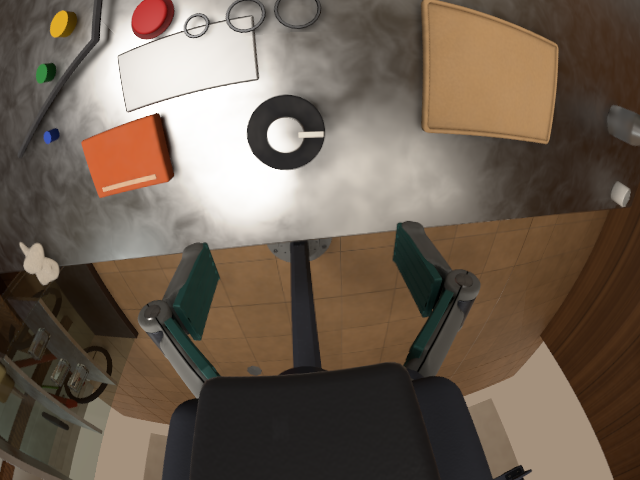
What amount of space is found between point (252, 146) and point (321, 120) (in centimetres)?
10.2

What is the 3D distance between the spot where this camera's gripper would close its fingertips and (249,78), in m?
0.30

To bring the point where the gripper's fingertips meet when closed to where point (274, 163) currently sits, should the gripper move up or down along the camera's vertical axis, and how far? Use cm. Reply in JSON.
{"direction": "up", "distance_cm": 11.5}

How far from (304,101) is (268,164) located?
0.10 meters

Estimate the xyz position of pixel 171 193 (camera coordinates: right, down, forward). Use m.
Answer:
(-0.252, -0.079, 0.397)

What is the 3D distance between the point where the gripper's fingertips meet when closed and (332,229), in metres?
0.34

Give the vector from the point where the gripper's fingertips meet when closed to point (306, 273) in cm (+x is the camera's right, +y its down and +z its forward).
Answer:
(-4.9, 13.7, 98.6)

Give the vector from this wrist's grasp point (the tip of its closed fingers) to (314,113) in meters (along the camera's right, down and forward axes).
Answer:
(0.001, -0.176, 0.194)

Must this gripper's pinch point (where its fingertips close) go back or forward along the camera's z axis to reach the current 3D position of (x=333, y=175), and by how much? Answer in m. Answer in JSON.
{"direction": "forward", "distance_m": 0.277}

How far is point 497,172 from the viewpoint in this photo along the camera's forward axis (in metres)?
0.43

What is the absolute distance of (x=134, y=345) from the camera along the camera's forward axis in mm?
1954

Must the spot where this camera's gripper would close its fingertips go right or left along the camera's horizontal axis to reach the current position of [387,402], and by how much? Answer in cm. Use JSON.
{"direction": "right", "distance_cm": 1.7}

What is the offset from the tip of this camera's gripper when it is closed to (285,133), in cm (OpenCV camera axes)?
(-3.8, -14.7, 19.6)

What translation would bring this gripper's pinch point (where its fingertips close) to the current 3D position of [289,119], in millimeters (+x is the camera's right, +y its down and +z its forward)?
(-32, -163, 186)

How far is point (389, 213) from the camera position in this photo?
1.514ft

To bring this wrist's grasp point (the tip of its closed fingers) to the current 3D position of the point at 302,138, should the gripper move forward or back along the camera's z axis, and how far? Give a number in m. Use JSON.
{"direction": "forward", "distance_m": 0.202}

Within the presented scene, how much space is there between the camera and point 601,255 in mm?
1789

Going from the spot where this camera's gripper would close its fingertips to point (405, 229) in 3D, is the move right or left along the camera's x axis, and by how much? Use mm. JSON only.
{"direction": "right", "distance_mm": 50}

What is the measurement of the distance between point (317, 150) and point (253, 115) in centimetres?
10.2

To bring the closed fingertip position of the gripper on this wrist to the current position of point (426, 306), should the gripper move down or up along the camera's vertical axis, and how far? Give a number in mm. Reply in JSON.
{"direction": "down", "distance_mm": 23}
